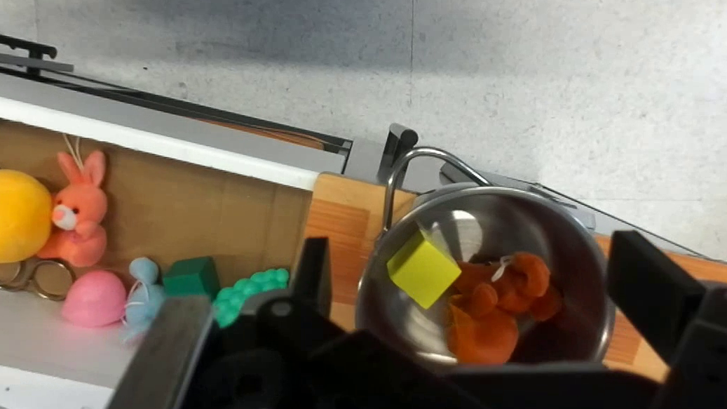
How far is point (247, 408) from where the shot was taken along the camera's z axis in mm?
96

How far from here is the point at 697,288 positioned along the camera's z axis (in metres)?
0.121

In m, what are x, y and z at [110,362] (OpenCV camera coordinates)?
(-0.174, 0.109, 0.365)

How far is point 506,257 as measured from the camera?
11.73 inches

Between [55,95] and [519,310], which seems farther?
[55,95]

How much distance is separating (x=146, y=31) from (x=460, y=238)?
75.9 centimetres

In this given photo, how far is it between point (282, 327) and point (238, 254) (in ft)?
1.052

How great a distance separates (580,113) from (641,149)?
0.129 m

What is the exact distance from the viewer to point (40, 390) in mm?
341

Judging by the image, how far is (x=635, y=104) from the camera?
86.3cm

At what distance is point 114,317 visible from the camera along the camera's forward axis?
408mm

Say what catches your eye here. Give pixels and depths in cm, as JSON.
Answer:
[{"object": "yellow cube", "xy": [423, 271], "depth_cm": 29.4}, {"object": "orange-red plush toy", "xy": [514, 286], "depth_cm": 28.6}]

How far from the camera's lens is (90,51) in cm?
87.3

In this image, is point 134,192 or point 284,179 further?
point 134,192

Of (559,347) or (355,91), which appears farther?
(355,91)

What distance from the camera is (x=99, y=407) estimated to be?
339mm

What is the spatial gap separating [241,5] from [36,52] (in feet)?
0.989

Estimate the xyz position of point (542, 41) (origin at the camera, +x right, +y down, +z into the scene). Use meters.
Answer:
(0.302, -0.275, 0.848)
